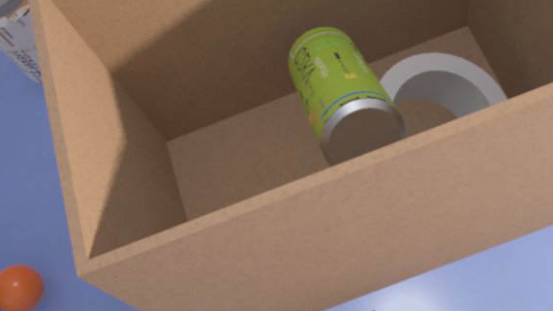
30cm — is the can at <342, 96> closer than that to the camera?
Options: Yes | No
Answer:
No
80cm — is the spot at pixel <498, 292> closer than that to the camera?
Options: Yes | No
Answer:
Yes
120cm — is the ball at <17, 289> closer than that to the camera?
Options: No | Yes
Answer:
Yes
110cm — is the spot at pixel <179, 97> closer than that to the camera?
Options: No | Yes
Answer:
Yes
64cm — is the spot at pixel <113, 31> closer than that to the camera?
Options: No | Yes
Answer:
Yes
